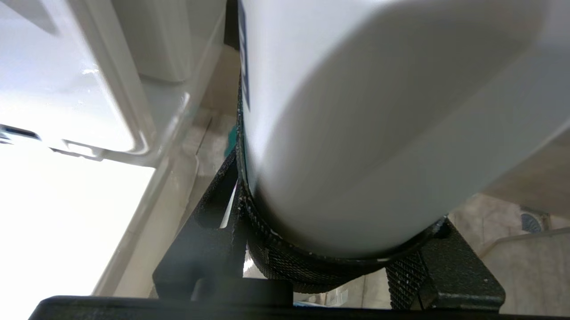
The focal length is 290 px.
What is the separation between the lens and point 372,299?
0.653 meters

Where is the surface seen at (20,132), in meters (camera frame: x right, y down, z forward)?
(-0.250, -0.026, 0.265)

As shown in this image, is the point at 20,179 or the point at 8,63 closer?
the point at 8,63

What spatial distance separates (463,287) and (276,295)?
1.76 inches

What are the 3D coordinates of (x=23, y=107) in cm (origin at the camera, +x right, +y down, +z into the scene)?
(-21.5, -4.3, 23.0)

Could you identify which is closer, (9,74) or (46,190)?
(9,74)

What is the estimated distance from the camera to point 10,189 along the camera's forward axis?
0.268 m

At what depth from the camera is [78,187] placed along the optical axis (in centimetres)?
27.9

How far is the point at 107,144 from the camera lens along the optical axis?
0.259m

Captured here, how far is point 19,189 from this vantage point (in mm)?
269

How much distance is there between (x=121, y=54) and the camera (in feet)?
0.657

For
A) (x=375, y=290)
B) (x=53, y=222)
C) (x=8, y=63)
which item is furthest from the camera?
(x=375, y=290)

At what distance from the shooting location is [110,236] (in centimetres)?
27.4

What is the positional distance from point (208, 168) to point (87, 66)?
572mm

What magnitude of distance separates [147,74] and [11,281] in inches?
9.01

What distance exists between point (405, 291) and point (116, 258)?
0.283 meters

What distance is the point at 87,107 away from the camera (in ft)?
0.726
